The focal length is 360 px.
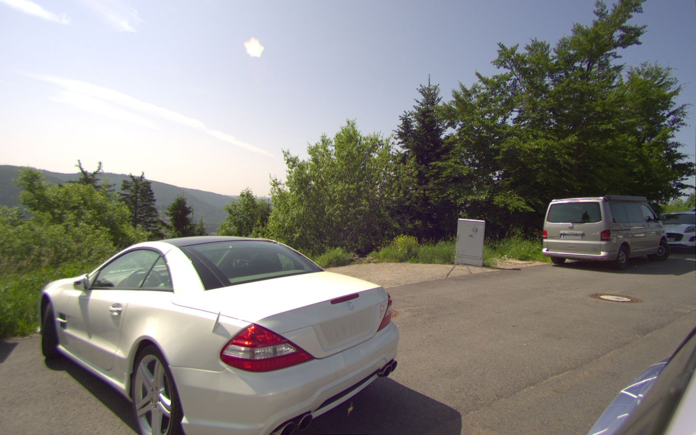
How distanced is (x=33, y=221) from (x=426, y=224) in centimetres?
1601

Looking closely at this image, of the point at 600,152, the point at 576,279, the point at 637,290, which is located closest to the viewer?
the point at 637,290

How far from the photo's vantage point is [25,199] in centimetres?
1299

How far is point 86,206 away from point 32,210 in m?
1.75

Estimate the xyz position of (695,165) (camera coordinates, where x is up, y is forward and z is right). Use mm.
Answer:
(2562, 19808, 19359)

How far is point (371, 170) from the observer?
1540cm

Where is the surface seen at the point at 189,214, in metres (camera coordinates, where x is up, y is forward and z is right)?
(-0.09, 33.65, -14.40)

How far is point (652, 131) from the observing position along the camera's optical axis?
19919 millimetres

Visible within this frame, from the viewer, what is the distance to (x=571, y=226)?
396 inches

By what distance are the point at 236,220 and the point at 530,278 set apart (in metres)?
23.4

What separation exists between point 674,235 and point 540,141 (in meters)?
6.03

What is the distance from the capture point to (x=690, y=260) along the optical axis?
439 inches

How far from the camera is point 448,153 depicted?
17661mm

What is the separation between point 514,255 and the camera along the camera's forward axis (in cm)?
1246

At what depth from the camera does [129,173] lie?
179 ft

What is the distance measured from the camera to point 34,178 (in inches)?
517

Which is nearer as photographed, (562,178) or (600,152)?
(562,178)

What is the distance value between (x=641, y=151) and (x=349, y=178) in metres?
15.6

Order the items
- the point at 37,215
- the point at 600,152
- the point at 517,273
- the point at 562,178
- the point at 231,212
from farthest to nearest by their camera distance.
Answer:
1. the point at 231,212
2. the point at 600,152
3. the point at 562,178
4. the point at 37,215
5. the point at 517,273

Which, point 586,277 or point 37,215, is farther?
point 37,215

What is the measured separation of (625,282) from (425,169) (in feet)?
33.0

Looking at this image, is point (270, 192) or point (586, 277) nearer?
point (586, 277)

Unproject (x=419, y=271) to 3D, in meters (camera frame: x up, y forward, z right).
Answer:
(-1.46, 9.42, 1.98)
